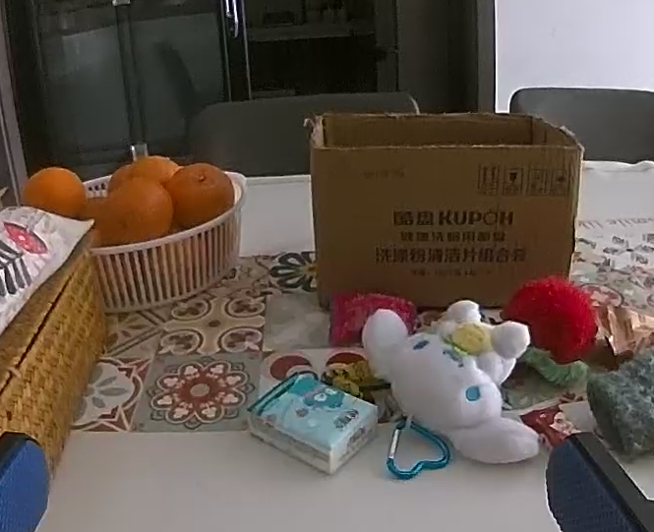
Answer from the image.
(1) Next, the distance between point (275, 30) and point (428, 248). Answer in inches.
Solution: 61.2
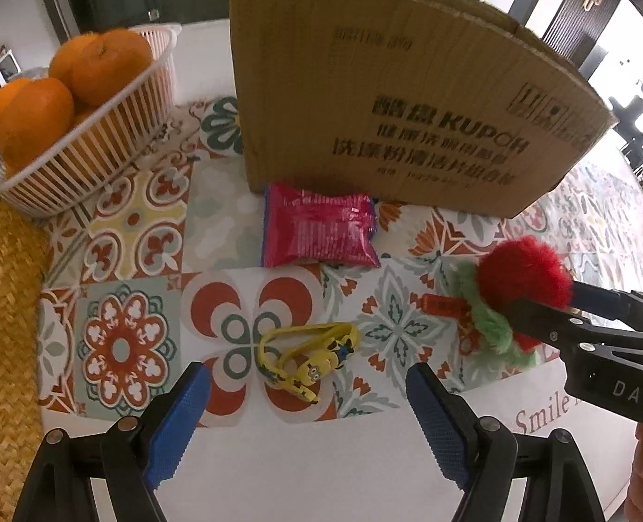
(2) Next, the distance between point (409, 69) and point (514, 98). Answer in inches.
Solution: 2.4
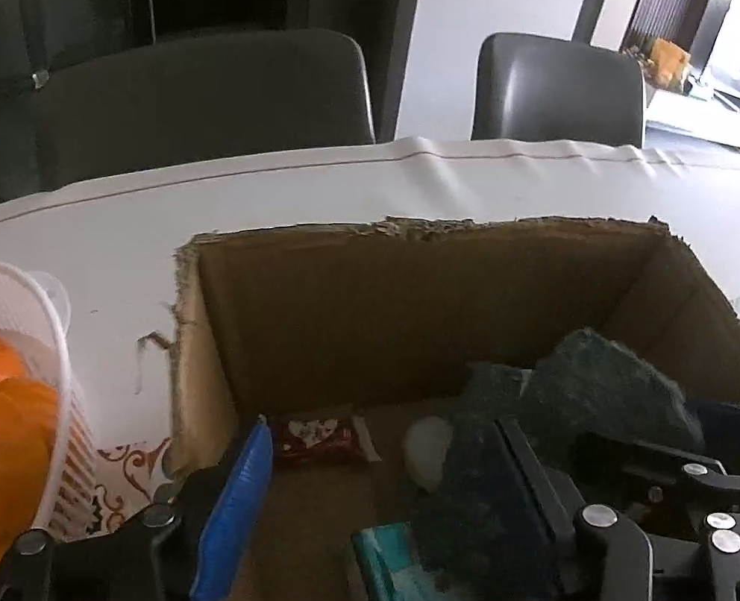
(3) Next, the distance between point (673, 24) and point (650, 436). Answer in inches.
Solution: 125.7
